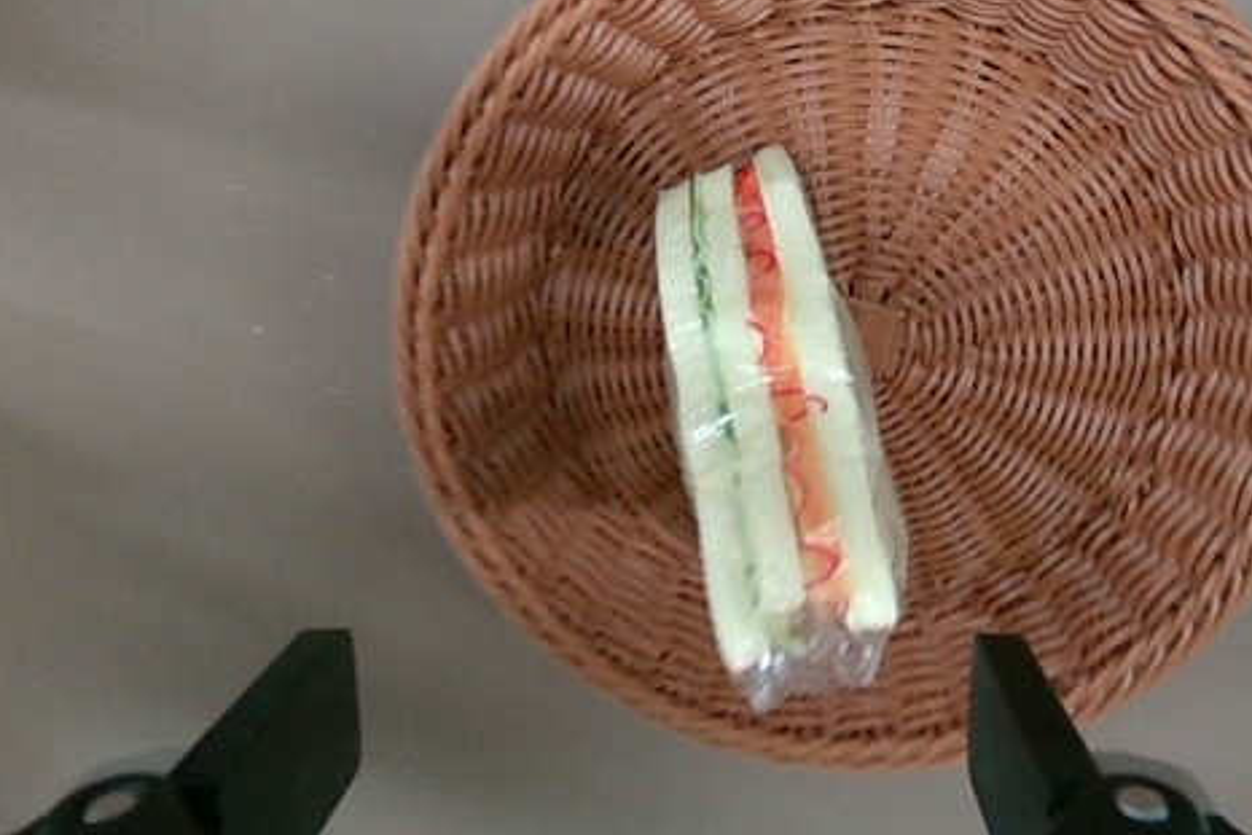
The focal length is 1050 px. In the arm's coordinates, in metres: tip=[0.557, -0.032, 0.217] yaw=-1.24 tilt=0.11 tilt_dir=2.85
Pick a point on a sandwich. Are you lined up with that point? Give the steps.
Sandwich: at (780, 422)
Going straight down, the gripper lands at: (732, 385)
Offset right in the picture: about 0.014 m
Offset up in the picture: about -0.008 m
Picture right, in the arm's axes = (cos(yaw), sin(yaw)) = (cos(-1.24), sin(-1.24)) = (0.325, -0.946)
Picture up, in the arm's axes = (-sin(yaw), cos(yaw)) = (0.946, 0.325)
Move = offset right * picture right + offset up * picture up = 0.014 * (0.325, -0.946) + (-0.008) * (0.946, 0.325) = (-0.003, -0.016) m
Goal = tip + move = (0.557, -0.032) + (-0.003, -0.016) = (0.554, -0.048) m
Length of the move = sqrt((-0.003)^2 + (-0.016)^2) = 0.016 m
Lined up (within 0.02 m)? 0.016 < 0.02, so yes
